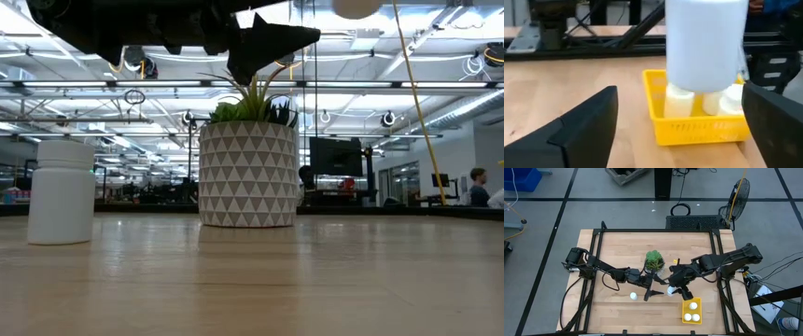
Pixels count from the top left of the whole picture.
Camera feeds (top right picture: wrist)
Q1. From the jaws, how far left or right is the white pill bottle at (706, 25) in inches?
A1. right: 0.5 inches

